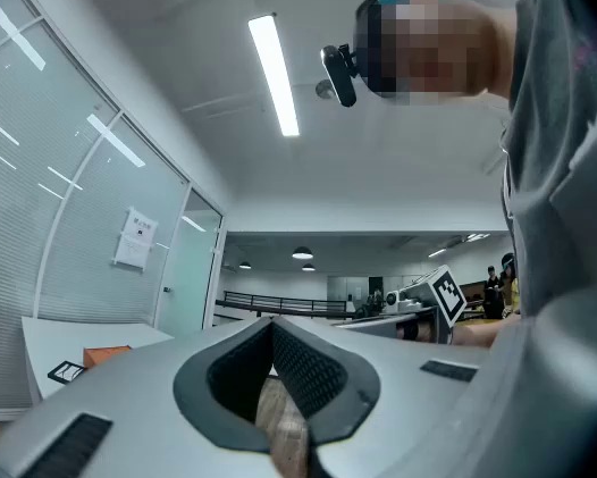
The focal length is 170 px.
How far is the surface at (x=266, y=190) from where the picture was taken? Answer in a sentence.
It's 293 centimetres away.
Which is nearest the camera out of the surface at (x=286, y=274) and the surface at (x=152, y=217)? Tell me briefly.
Should be the surface at (x=152, y=217).
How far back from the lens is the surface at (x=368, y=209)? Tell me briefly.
Roughly 258 centimetres from the viewpoint.
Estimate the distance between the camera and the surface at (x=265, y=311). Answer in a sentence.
That's 239 centimetres.
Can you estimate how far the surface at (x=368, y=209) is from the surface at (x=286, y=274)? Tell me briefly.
Close to 471 centimetres.
